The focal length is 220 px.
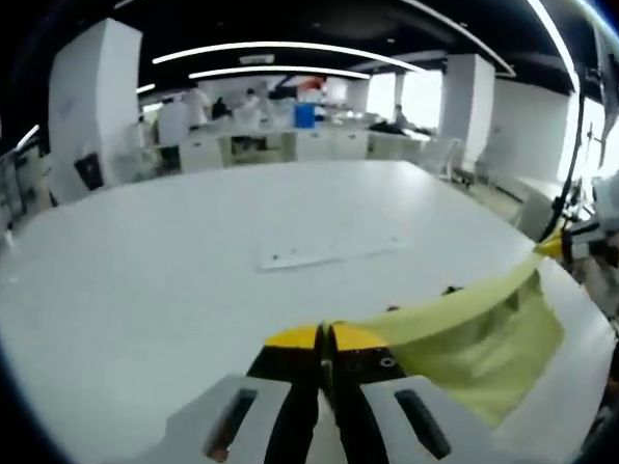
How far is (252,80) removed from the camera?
16.148 ft

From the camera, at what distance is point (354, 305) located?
276 mm

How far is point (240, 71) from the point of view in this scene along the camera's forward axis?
4.626m

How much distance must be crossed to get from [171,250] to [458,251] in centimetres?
56.6

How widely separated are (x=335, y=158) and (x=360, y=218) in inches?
73.46

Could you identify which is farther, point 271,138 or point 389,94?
point 389,94

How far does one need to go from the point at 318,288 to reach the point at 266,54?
6.020 meters

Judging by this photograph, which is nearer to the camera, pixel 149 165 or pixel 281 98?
pixel 149 165

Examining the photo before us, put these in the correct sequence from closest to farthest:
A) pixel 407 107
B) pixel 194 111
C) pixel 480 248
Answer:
pixel 480 248 < pixel 194 111 < pixel 407 107

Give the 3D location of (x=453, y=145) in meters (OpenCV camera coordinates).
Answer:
(1.567, -0.959, 1.924)

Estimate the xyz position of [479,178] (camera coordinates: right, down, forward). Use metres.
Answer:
(2.584, -0.841, 2.581)

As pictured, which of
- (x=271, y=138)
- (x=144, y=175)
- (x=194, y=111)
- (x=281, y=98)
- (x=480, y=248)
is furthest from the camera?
(x=281, y=98)

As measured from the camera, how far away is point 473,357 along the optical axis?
0.165m

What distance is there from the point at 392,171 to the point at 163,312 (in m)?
0.864

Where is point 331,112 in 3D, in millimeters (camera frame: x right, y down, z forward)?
(510, -2921, 4837)

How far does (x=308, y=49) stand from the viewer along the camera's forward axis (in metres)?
4.084

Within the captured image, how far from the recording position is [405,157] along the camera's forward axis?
2575mm

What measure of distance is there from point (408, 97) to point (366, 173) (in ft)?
17.891

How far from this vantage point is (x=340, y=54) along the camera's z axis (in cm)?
442.2

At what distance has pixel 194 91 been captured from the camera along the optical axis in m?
2.879

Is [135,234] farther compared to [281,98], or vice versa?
[281,98]

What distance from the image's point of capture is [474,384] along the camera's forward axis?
139 millimetres

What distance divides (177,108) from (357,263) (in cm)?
206.1
